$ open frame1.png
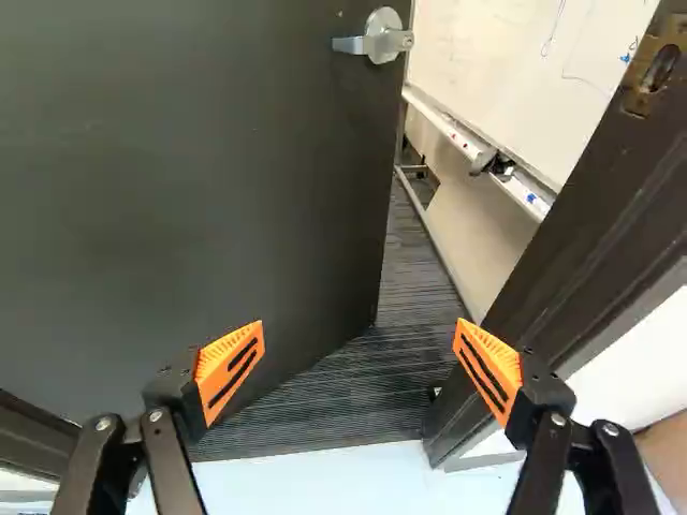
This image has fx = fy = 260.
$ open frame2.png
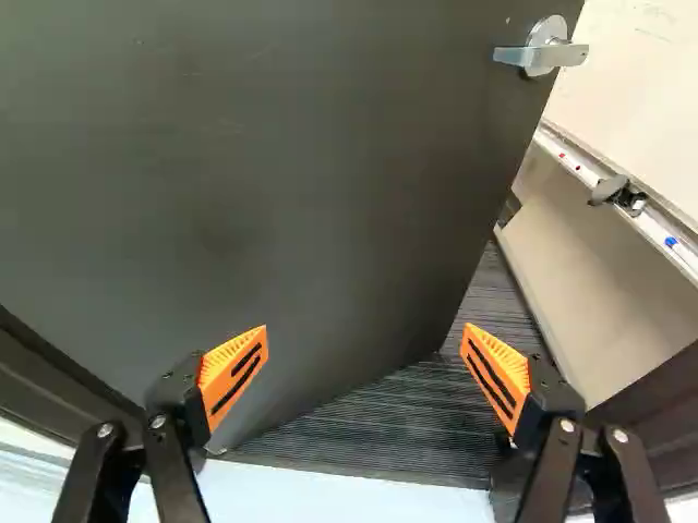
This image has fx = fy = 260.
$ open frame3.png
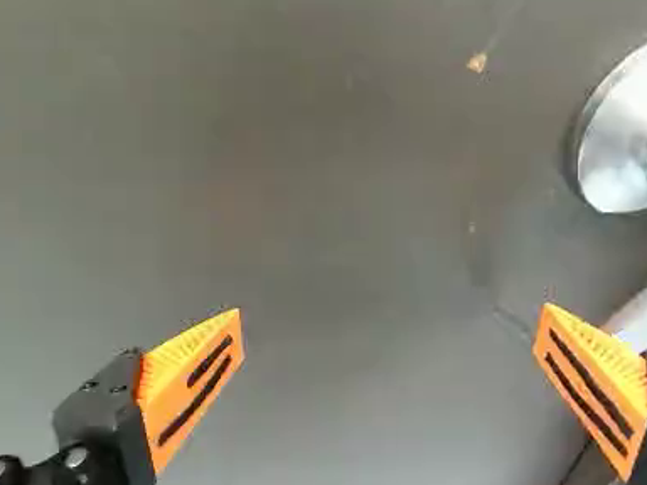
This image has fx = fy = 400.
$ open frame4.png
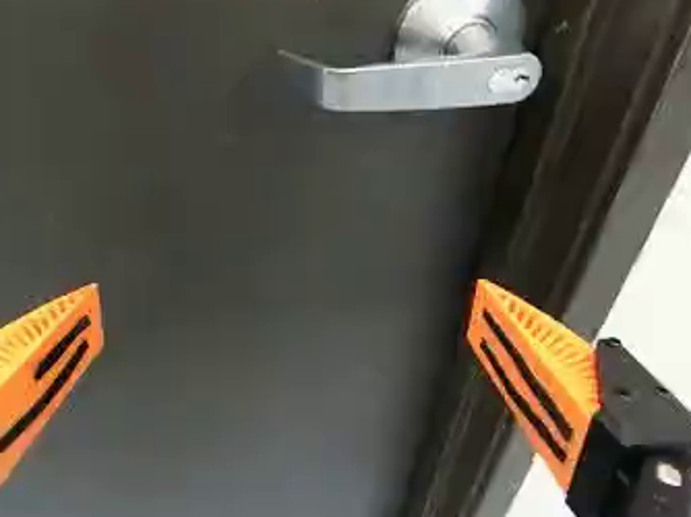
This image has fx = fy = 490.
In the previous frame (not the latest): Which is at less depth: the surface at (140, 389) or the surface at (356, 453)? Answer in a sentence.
Of the surface at (140, 389) and the surface at (356, 453), nearest the camera position is the surface at (140, 389).
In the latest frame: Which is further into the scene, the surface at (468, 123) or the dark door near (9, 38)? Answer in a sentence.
Of the surface at (468, 123) and the dark door near (9, 38), the more distant from the viewpoint is the surface at (468, 123).
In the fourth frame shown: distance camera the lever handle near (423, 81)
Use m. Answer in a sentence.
The distance from the camera to the lever handle near (423, 81) is 0.251m.
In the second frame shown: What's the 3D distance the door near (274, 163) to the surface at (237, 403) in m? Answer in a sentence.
Taking depth into account, the door near (274, 163) and the surface at (237, 403) are 0.626m apart.
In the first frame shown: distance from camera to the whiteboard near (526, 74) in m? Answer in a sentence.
In camera coordinates, the whiteboard near (526, 74) has a depth of 0.707m.
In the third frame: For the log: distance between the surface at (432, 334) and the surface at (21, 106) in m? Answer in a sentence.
As the crow flies, the surface at (432, 334) to the surface at (21, 106) is 0.206m.
